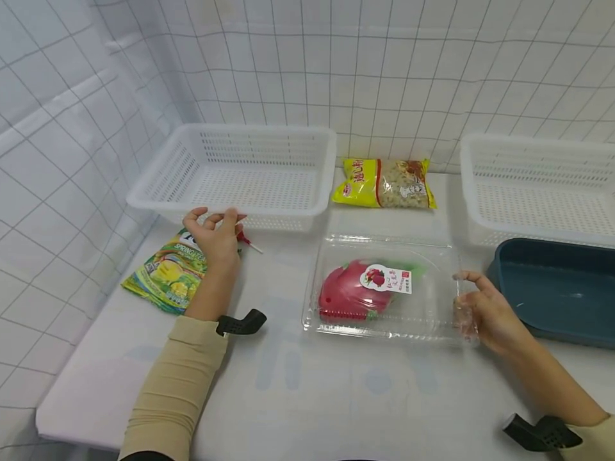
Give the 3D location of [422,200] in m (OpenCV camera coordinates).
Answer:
(0.224, -0.066, 0.589)

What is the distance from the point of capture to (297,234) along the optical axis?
0.577 metres

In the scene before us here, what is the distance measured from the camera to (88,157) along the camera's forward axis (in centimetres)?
42.0

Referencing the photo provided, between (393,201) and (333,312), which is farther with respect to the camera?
(393,201)

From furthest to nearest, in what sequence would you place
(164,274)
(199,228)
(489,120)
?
(489,120) > (164,274) > (199,228)

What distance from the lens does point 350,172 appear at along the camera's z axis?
63.7 centimetres

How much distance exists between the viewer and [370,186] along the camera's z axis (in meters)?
0.603

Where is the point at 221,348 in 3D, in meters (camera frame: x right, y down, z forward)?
(-0.113, 0.171, 0.406)

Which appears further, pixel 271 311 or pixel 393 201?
pixel 393 201

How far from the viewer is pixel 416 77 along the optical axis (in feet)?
1.712

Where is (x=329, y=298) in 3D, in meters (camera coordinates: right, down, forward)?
(0.030, 0.100, 0.406)

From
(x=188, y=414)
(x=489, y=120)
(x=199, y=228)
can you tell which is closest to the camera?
(x=188, y=414)

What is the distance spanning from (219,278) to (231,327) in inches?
2.97

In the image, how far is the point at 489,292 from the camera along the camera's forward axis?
0.409 meters

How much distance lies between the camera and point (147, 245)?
1.980 feet

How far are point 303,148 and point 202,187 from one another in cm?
23.8

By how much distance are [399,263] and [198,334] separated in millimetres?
302

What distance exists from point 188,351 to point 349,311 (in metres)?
0.208

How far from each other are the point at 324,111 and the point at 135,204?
1.301ft

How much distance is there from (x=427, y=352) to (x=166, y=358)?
13.76 inches

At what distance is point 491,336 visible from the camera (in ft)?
1.262

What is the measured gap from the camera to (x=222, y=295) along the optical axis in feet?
1.430

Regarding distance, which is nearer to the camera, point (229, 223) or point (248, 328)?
point (248, 328)
